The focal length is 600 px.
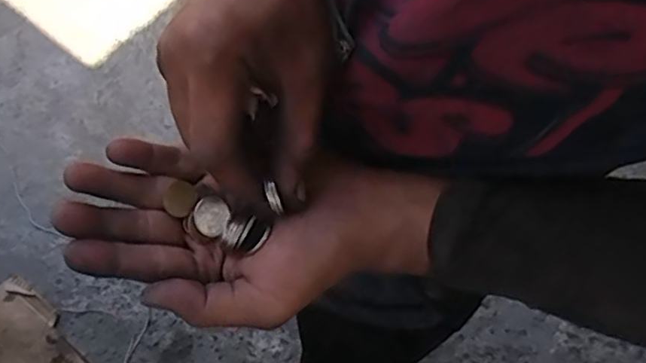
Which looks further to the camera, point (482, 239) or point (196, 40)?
point (482, 239)

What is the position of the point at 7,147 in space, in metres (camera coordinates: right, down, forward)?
(-0.782, -0.083, 1.417)

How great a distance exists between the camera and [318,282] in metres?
0.302

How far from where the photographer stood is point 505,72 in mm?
267

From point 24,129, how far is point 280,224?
4.415ft

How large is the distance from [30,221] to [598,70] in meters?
1.381

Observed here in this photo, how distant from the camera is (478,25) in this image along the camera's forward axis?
0.249 meters

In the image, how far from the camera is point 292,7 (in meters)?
0.286

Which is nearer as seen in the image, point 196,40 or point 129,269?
point 196,40

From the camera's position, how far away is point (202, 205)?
0.321 meters

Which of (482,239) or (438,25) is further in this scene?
(482,239)

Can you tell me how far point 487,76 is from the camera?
275mm

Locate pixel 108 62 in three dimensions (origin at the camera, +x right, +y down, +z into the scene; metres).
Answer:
(-0.548, -0.297, 1.507)

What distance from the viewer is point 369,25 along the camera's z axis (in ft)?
0.983

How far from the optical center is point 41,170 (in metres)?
1.404

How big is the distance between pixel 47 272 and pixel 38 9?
0.701 meters

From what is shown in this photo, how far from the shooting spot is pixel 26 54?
150.5 centimetres

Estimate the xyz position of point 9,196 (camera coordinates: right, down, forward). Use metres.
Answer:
(-0.754, 0.036, 1.364)

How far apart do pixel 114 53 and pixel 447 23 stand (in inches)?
55.56

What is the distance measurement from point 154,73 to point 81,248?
4.215ft

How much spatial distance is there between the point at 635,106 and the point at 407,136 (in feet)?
0.371
